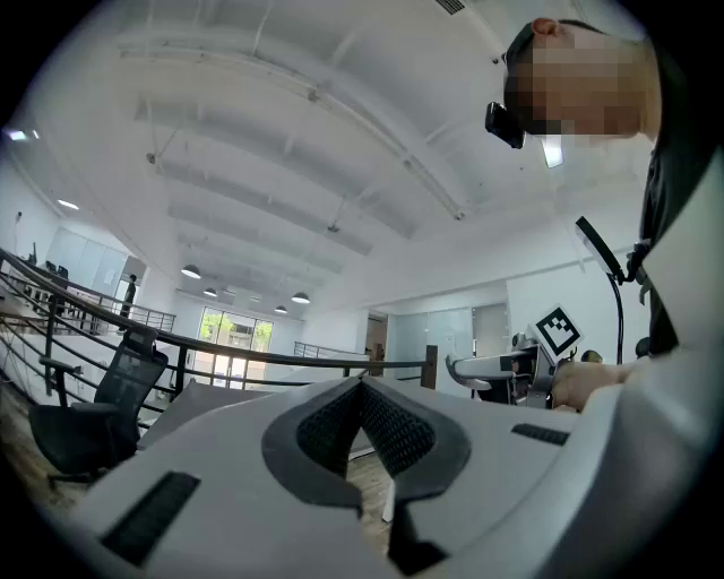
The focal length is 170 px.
Distance of the spot at [509, 270] from the lens?
A. 2.12 meters
B. 4.27 meters
C. 3.01 meters
Answer: A
The spot at [459, 348] is how far from the camera?
A. 4.30 meters
B. 2.03 meters
C. 19.19 meters
D. 9.08 meters
Answer: A
Find the depth of the spot at [436, 316].
A. 5.16 meters
B. 9.22 meters
Answer: A
Which is closer to where the photo was taken from, the spot at [342, 146] or the spot at [320, 333]?
A. the spot at [342, 146]
B. the spot at [320, 333]
Answer: A
What's the camera's distance to the spot at [398, 328]?
A. 3.02 meters
B. 6.09 meters
Answer: B
How far is the spot at [393, 212] from me, looking through this camera?
A. 13.03 meters
B. 3.35 meters
C. 25.69 meters
D. 6.61 meters
Answer: B
Can you estimate how far the spot at [393, 212] is from the spot at [436, 316]?
A. 1.75 meters
B. 0.89 meters
C. 3.46 meters
Answer: C
